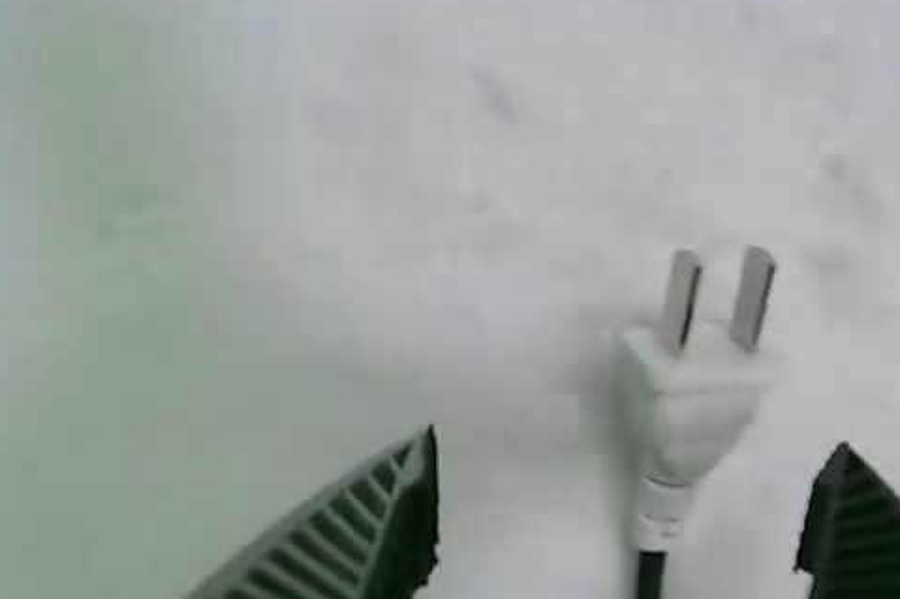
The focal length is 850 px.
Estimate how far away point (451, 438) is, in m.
0.160
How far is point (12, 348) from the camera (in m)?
0.174
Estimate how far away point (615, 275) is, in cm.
14.5
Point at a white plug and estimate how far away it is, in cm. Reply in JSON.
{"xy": [696, 383], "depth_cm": 13.8}
